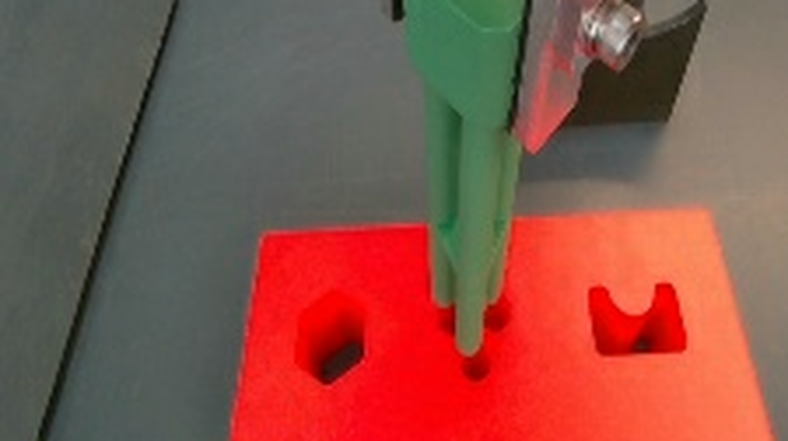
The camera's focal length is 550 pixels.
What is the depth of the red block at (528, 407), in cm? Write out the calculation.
Physical size ≈ 22.6 cm
Edges: (236, 407), (761, 407)
Apparent size = 761 − 236 = 525 px
Depth = focal length × physical size ÷ apparent size = 550 × 22.6 ÷ 525 = 23.7 cm
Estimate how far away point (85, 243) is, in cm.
32.8
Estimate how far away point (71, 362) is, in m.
0.306
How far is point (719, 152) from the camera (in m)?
0.350
